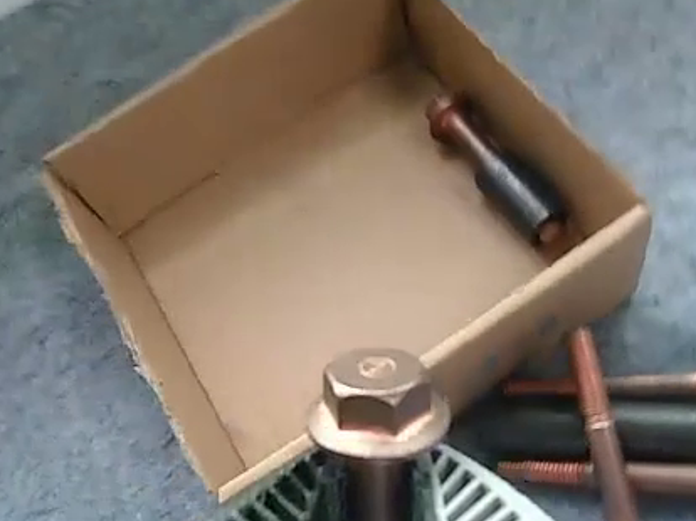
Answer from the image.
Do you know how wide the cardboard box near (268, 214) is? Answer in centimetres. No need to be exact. About 16 centimetres
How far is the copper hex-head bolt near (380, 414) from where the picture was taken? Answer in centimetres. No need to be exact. About 12 centimetres
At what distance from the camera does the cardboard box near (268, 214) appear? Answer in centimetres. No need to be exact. About 31 centimetres
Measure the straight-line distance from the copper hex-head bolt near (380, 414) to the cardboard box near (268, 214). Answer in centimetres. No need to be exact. About 21 centimetres
